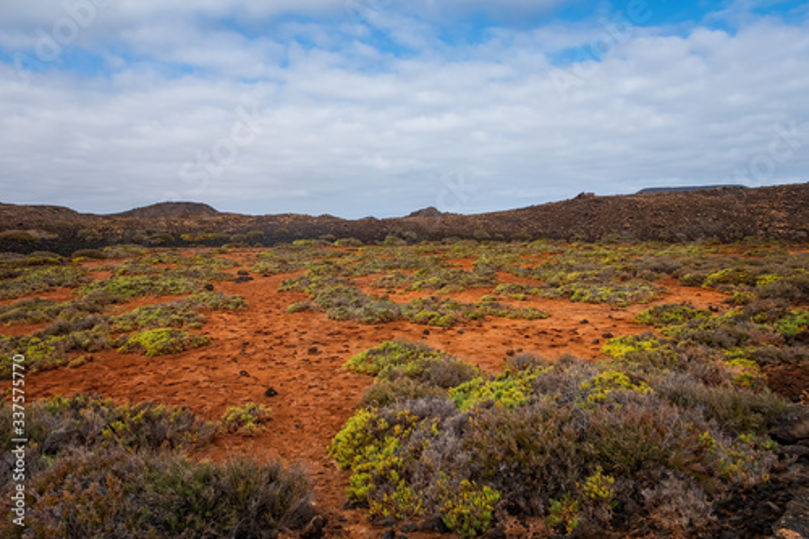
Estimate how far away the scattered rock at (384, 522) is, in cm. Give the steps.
Edges: (371, 522), (397, 522)
Real size: about 23.3 cm
Apparent size = 397 - 371 = 26 px
Focal length: about 410 px
Distance = focal length * real size / apparent size = 410 * 23.3 / 26 = 367.4 cm
